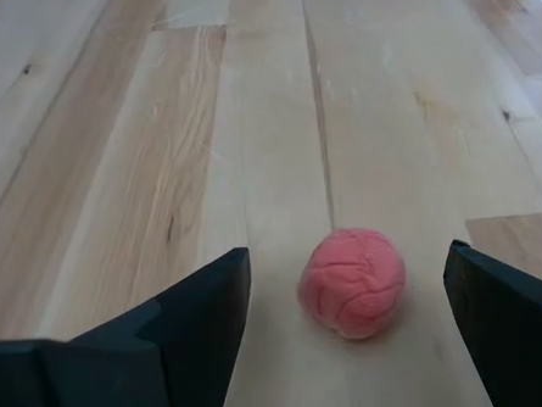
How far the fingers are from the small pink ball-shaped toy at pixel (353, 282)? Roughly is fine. Approx. 1cm.
